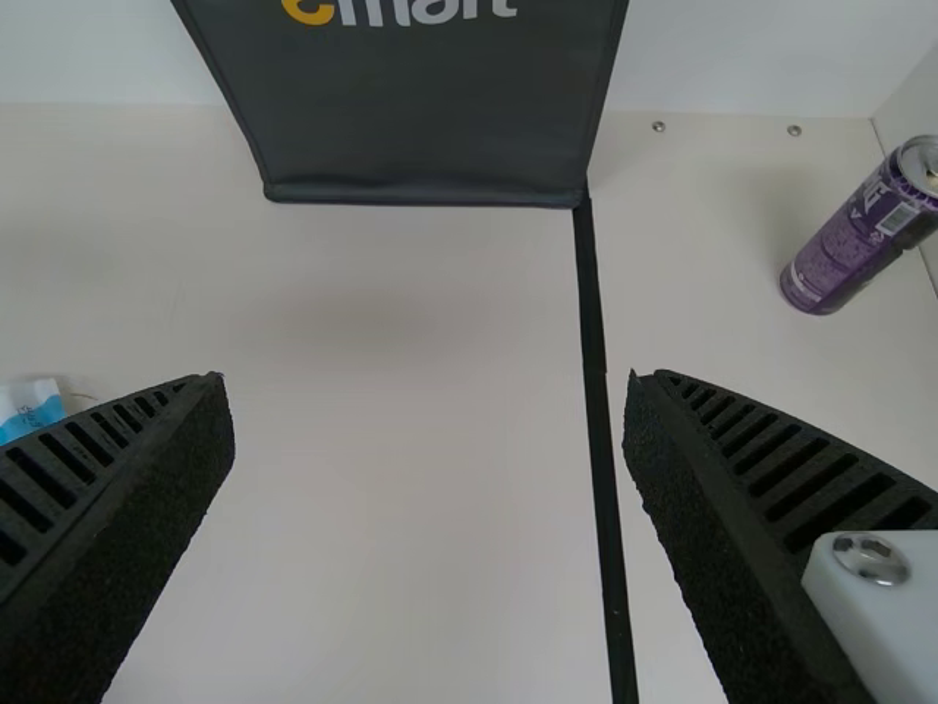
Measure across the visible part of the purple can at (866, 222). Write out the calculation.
True span: about 5.1 cm
Edges: (847, 203), (899, 255)
Span in pixels = sqrt((899 - 847)^2 + (255 - 203)^2) = 74 px
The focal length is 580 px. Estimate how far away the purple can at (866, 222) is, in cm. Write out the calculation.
Distance from the camera = focal length * true span / span in pixels = 580 * 5.1 / 74 = 40.0 cm
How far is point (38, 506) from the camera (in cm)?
7.3
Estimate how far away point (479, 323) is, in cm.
48.8
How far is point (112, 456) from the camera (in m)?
0.084
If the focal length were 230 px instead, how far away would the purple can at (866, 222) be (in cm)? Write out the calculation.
Distance from the camera = focal length * true span / span in pixels = 230 * 5.1 / 74 = 15.9 cm
